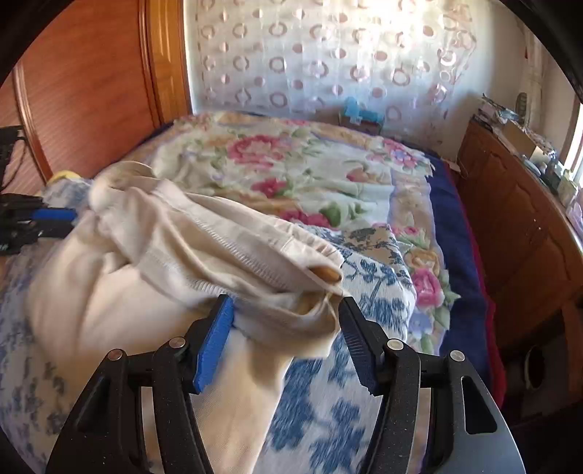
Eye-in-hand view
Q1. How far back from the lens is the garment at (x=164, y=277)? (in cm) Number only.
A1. 11.2

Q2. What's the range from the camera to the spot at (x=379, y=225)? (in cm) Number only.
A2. 58.4

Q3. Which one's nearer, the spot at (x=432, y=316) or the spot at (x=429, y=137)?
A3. spot at (x=432, y=316)

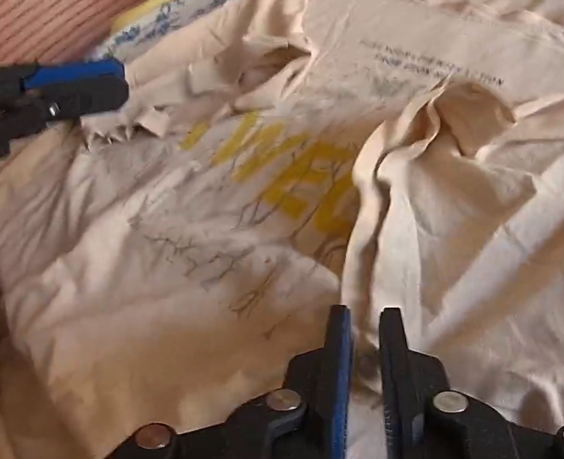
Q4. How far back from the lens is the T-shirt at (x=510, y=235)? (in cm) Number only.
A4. 14.3

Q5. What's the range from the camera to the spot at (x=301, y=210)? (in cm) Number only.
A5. 18.3

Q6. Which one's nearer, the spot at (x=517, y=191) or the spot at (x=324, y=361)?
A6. spot at (x=324, y=361)

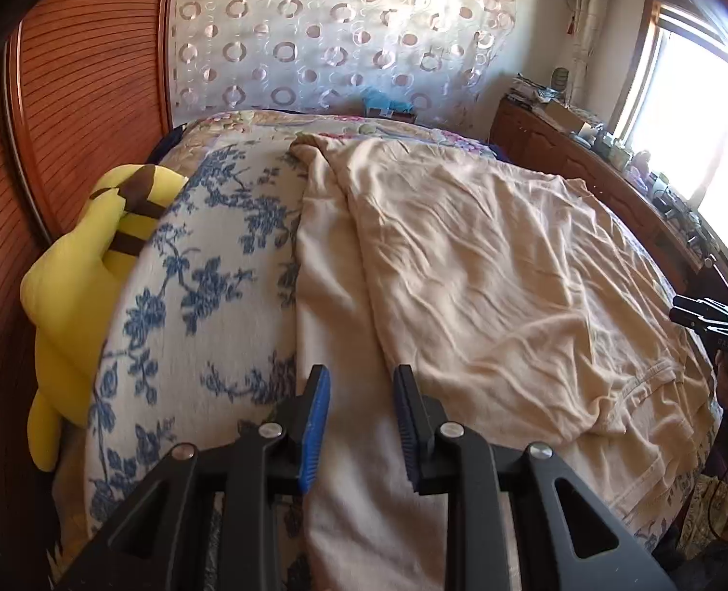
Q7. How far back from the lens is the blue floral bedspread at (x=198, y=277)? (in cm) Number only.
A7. 15.9

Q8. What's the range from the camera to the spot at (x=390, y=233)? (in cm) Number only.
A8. 19.1

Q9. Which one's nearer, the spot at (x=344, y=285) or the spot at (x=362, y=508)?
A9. spot at (x=362, y=508)

